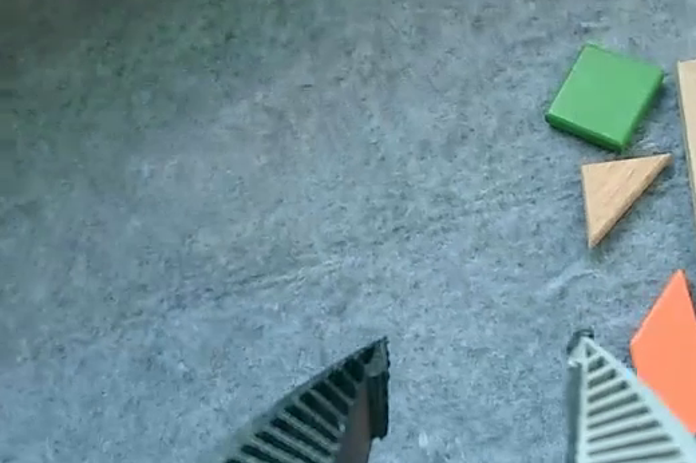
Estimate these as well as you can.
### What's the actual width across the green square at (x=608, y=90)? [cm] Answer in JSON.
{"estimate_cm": 3.5}

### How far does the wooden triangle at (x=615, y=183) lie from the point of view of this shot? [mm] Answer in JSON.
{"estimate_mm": 237}

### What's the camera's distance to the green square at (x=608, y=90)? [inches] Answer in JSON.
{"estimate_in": 9.7}

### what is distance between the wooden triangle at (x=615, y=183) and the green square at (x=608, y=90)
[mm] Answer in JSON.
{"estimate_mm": 40}

